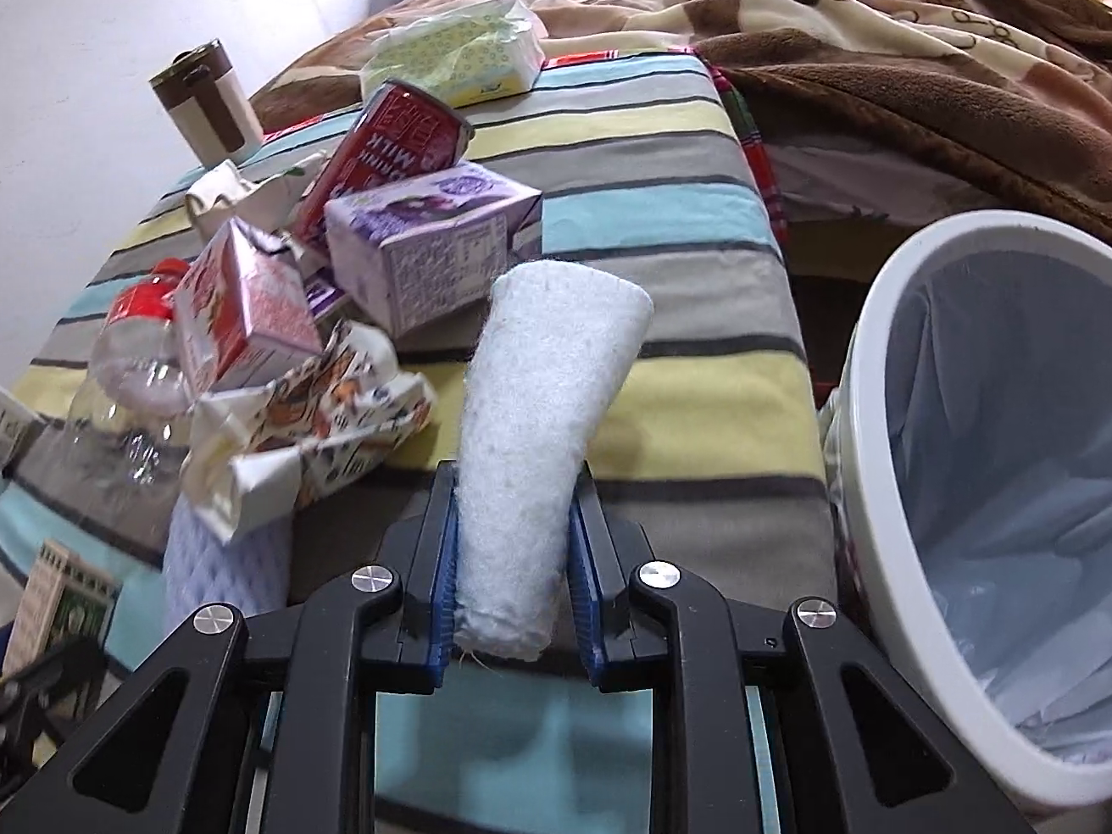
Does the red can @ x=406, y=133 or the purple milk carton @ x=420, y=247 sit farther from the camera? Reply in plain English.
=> The red can is further away.
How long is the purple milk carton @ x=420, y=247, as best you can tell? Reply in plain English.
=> 8.1 cm, roughly.
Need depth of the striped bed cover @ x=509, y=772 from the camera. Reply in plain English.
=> It's about 9.5 cm away.
